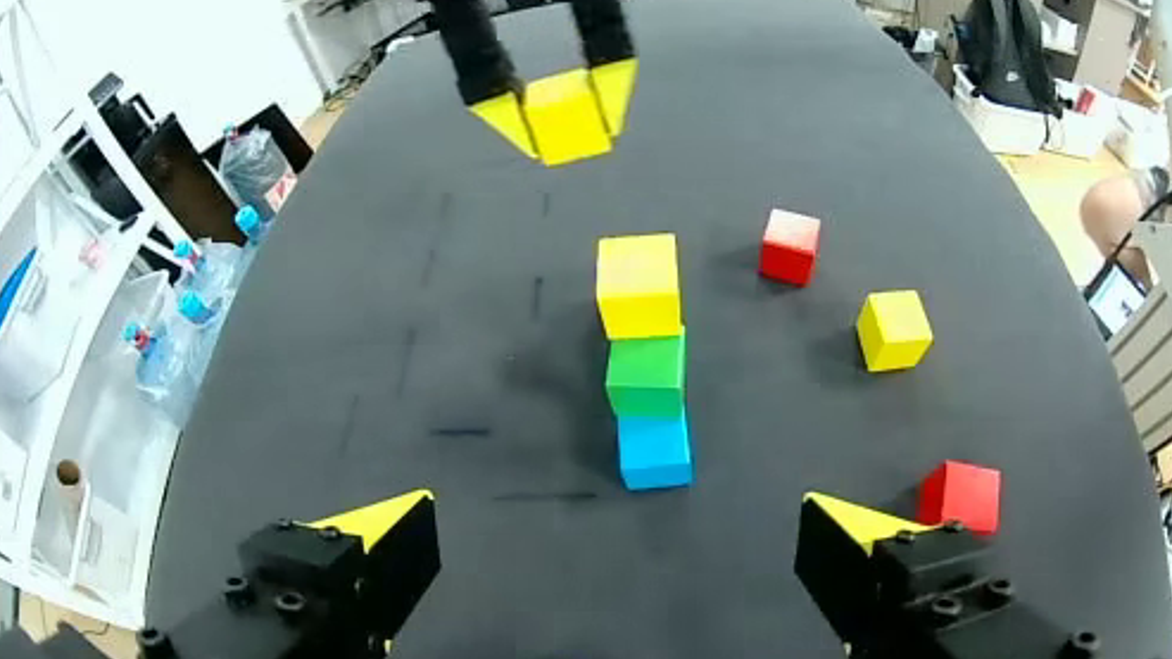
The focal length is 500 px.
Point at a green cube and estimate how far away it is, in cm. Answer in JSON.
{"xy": [647, 367], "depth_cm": 19.5}
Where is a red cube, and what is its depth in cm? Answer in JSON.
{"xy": [790, 246], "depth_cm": 26.0}
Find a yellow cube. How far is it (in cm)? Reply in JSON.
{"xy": [895, 336], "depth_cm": 21.8}
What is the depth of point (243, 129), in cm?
153.9
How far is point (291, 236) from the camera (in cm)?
39.6
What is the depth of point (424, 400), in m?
0.271
